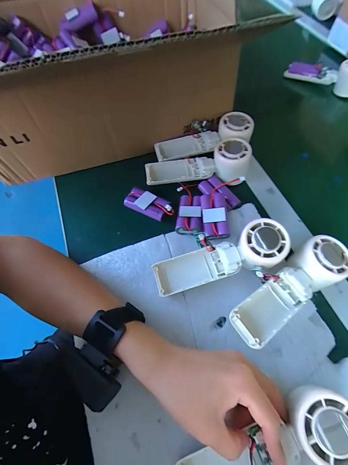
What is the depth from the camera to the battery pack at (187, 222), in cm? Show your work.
Edges: (187, 194), (187, 234)
Real span across the view ≈ 5.7 cm
Apparent span = 234 - 194 = 40 px
Focal length ≈ 240 px
Depth = focal length * real span / apparent span = 240 * 5.7 / 40 = 34.2 cm
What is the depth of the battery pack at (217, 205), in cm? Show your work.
Edges: (215, 192), (221, 238)
Real span across the view ≈ 6.6 cm
Apparent span = sqrt((221 - 215)^2 + (238 - 192)^2) = 46 px
Depth = focal length * real span / apparent span = 240 * 6.6 / 46 = 34.4 cm
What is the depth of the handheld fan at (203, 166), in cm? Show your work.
Edges: (145, 165), (249, 164)
Real span across the view ≈ 16.4 cm
Apparent span = sqrt((249 - 145)^2 + (165 - 164)^2) = 104 px
Depth = focal length * real span / apparent span = 240 * 16.4 / 104 = 37.8 cm
